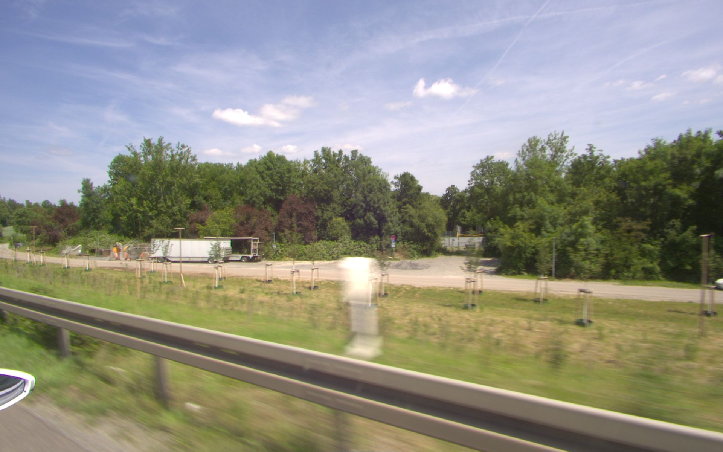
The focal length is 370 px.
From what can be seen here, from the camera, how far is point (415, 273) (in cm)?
4114

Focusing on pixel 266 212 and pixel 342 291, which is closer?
pixel 342 291

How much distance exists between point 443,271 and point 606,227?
17.1 m

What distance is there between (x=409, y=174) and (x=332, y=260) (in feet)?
72.3

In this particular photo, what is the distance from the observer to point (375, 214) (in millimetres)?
58794

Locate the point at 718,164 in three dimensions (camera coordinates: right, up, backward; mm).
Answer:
(33211, 6090, -34407)

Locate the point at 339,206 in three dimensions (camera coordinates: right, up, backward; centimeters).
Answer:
(-384, 435, -6271)

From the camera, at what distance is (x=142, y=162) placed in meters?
70.3

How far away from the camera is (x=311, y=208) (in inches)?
2356

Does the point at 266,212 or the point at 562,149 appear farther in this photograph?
the point at 266,212

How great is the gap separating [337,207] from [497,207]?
26.1 meters

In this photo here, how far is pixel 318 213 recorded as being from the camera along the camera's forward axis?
197ft

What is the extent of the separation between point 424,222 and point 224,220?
32500mm

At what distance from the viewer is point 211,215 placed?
194 feet

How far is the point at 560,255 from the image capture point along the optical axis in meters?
36.9

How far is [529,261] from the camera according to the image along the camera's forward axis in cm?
3849

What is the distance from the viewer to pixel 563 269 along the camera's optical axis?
36.4 m

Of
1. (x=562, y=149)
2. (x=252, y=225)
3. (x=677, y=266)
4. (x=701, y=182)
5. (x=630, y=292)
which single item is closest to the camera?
(x=630, y=292)

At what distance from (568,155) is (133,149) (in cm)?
7408

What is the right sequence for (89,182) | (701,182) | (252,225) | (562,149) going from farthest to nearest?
(89,182)
(252,225)
(562,149)
(701,182)

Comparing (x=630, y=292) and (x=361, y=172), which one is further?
(x=361, y=172)

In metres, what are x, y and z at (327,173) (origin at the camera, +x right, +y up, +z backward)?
(-5.85, 9.89, -63.45)

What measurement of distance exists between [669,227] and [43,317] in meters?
45.2
